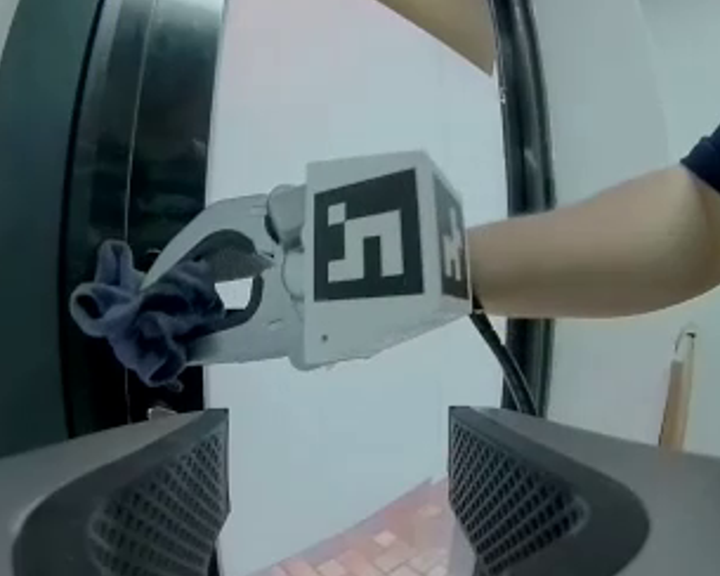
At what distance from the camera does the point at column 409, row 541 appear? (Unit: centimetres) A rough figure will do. Approximately 64 centimetres
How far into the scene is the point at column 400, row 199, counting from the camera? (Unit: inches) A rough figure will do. Approximately 5 inches
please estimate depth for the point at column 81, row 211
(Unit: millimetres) Approximately 219 millimetres
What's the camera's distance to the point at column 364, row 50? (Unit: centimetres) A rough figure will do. Approximately 47 centimetres
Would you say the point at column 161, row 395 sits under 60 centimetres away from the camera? Yes
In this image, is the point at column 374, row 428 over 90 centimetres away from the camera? No
